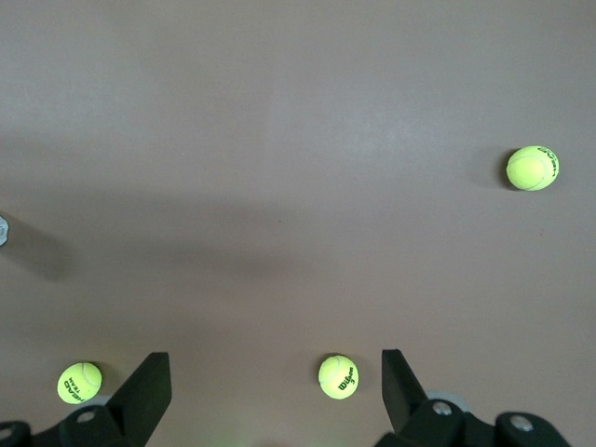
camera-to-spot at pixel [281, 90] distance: 570 mm
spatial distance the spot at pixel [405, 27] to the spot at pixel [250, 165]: 319 mm
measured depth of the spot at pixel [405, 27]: 545 mm
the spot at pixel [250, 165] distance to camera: 593 mm
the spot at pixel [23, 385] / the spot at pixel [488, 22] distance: 1029 mm
